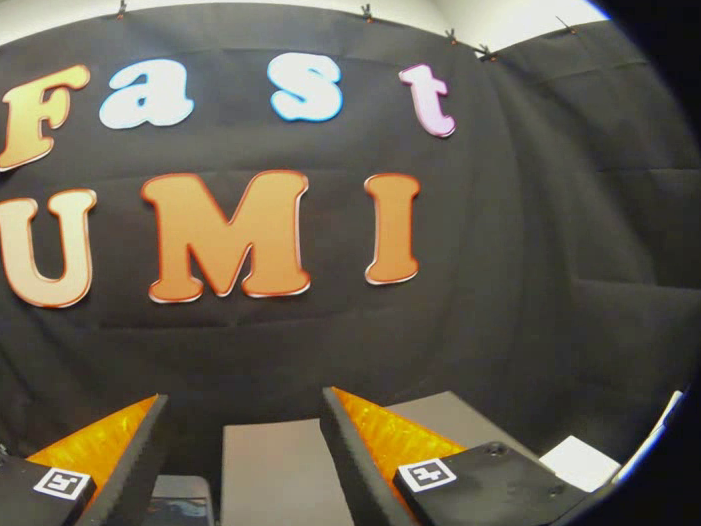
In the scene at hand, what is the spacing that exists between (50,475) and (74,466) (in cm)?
1.5

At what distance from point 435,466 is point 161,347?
76.2 centimetres

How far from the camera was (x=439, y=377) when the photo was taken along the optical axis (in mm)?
981

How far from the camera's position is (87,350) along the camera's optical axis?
1.909 ft

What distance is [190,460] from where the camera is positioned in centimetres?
69.2

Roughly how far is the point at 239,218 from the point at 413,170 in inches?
19.71

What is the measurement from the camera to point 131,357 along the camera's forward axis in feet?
2.058

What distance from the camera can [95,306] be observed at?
0.586 meters

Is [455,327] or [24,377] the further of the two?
[455,327]

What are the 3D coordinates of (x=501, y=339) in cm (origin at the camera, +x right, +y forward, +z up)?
(57.2, 107.7, -29.9)

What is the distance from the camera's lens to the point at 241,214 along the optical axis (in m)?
0.698

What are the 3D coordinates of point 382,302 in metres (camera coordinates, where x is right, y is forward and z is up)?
(0.088, 0.867, -0.118)

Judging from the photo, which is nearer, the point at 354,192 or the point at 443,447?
the point at 443,447

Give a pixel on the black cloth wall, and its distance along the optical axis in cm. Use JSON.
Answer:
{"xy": [235, 334], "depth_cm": 72.5}

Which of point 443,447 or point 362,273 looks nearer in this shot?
point 443,447

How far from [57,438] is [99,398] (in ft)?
0.939

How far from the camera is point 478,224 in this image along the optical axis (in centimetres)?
98.7

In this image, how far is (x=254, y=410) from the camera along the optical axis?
755 millimetres
